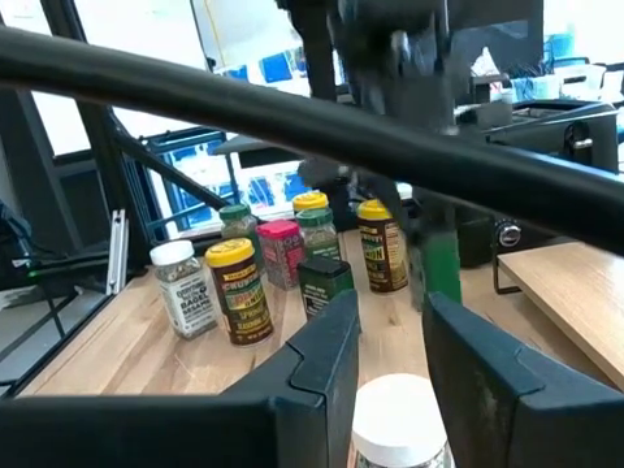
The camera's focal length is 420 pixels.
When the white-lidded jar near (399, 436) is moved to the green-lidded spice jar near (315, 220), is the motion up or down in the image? up
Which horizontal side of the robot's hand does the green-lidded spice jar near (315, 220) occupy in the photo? left
